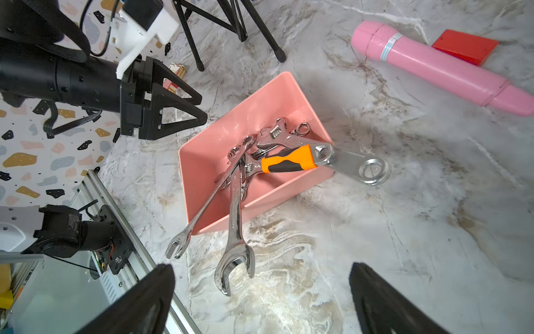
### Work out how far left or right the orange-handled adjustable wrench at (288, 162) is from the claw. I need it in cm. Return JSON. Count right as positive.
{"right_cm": 3.0}

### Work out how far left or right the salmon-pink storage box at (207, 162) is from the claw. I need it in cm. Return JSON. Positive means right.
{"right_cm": -11.4}

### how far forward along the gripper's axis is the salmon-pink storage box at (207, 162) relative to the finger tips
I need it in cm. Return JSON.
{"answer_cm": 27.6}

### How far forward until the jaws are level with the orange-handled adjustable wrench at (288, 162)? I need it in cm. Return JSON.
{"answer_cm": 15.1}

